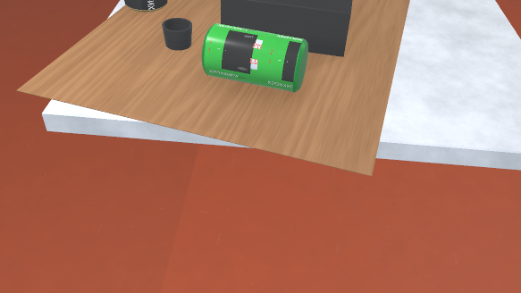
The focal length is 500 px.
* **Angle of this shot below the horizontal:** 40 deg
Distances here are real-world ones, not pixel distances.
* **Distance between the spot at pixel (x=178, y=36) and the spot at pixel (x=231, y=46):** 11.5 cm
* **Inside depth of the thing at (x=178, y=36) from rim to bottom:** 2.8 cm
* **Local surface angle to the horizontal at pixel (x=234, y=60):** 72 deg
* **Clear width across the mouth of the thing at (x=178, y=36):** 3.6 cm
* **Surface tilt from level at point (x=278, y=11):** 90 deg
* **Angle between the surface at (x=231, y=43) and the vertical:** 52 deg
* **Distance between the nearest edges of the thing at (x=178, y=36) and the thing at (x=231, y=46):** 4.9 cm
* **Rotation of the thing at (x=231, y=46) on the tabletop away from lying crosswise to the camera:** 16 deg
